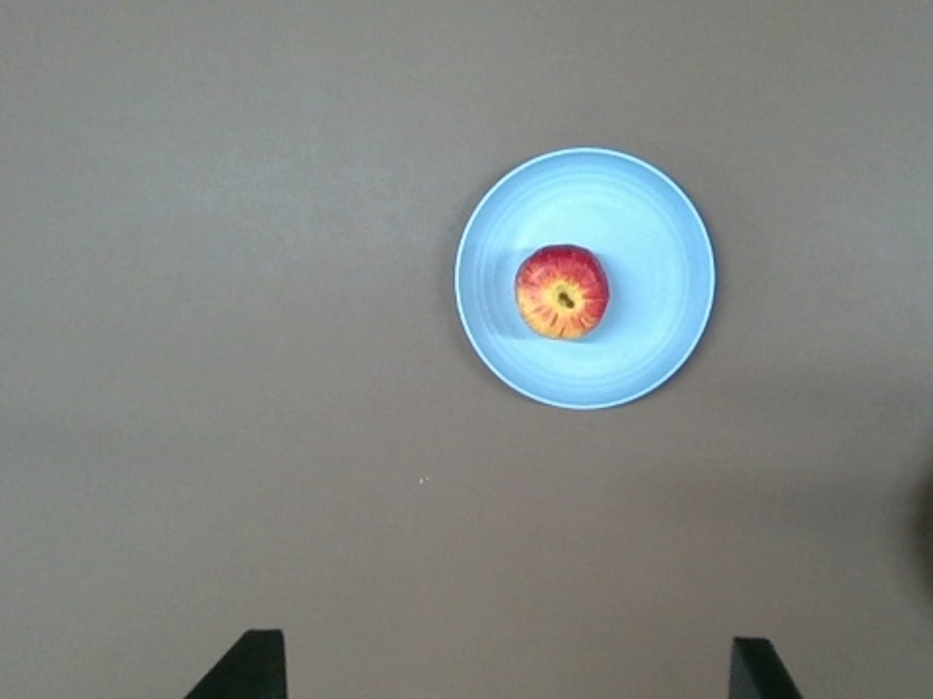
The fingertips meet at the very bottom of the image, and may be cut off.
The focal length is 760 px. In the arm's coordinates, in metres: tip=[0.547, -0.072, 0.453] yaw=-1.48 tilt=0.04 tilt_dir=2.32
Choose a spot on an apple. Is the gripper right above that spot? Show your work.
Apple: pixel (560, 280)
Where the gripper would land: (562, 409)
Error right in the image ≈ 0.003 m
Error up in the image ≈ 0.102 m
Image right, in the arm's axes = (cos(yaw), sin(yaw)) = (cos(-1.48), sin(-1.48)) = (0.091, -0.996)
Image up, in the arm's axes = (-sin(yaw), cos(yaw)) = (0.996, 0.091)
Move = error right × image right + error up × image up = 0.003 × (0.091, -0.996) + 0.102 × (0.996, 0.091) = (0.102, 0.006) m
Target = tip + move = (0.547, -0.072) + (0.102, 0.006) = (0.649, -0.066) m
Length of the move = √(0.102² + 0.006²) = 0.102 m
Lined up (within 0.02 m)? 0.102 ≥ 0.02, so no
